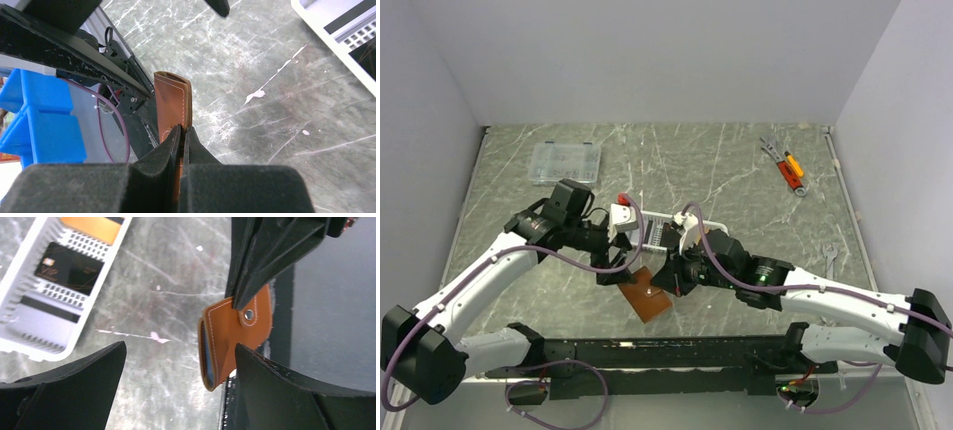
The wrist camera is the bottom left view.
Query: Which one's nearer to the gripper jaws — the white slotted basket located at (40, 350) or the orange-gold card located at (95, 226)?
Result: the white slotted basket
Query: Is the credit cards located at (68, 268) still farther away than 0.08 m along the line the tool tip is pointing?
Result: yes
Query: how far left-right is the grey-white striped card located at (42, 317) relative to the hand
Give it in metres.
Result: left: 0.198 m
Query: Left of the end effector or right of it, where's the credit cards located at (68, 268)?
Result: left
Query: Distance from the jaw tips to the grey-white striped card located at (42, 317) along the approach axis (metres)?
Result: approximately 0.093 m
